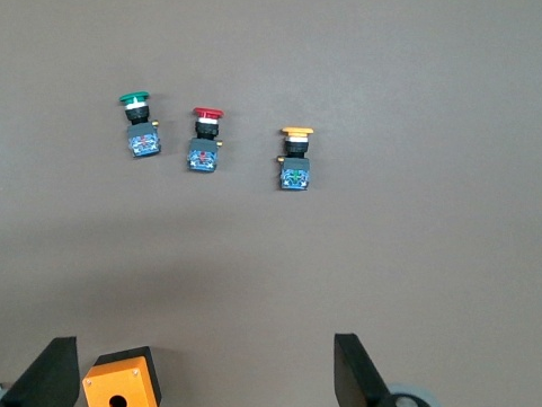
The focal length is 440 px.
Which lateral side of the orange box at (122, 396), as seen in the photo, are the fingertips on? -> Right
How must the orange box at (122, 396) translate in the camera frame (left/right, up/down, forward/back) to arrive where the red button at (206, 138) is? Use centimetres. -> 10.1cm to the right, 31.5cm up and 2.6cm forward
